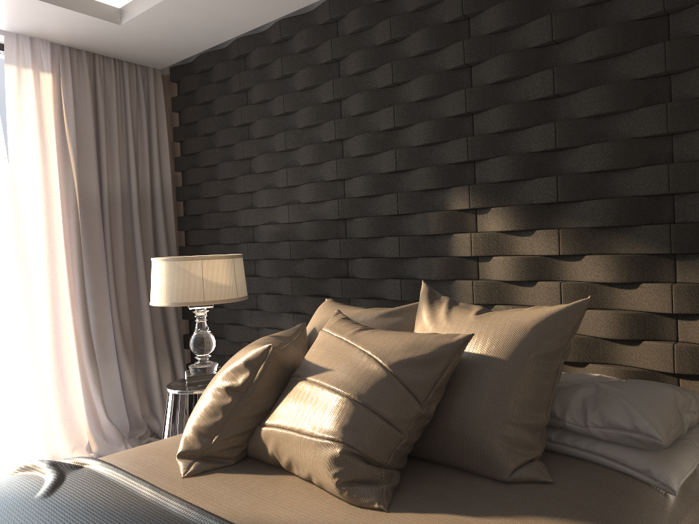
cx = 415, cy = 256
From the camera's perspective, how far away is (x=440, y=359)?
163 centimetres

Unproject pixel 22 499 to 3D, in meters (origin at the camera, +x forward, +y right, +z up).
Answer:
(1.59, -1.04, -0.64)

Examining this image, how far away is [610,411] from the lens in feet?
5.60

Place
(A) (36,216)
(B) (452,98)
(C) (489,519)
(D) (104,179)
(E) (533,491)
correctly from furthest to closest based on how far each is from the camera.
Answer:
(D) (104,179)
(A) (36,216)
(B) (452,98)
(E) (533,491)
(C) (489,519)

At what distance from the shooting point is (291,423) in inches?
64.8

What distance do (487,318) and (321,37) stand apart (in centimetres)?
194

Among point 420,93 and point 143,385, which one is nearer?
point 420,93

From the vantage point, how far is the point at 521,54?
2.31 m

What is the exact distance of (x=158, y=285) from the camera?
111 inches

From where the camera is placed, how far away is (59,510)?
1.50 metres

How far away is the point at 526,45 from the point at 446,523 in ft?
5.73

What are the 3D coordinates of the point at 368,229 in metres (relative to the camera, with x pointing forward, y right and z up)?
(2.88, -0.23, 0.13)

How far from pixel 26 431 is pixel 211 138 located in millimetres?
1991

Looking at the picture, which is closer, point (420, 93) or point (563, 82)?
point (563, 82)

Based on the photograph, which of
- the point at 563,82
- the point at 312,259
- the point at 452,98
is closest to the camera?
the point at 563,82

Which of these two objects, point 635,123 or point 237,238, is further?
point 237,238

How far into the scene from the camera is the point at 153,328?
3.91 metres

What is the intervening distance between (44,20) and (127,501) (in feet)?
8.98

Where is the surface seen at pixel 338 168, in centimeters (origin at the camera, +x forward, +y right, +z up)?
(300, -38, 44)

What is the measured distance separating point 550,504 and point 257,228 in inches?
99.7

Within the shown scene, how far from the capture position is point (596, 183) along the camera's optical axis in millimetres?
2168

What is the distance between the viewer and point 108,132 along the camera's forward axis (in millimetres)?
3792

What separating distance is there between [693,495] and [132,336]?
11.3 ft
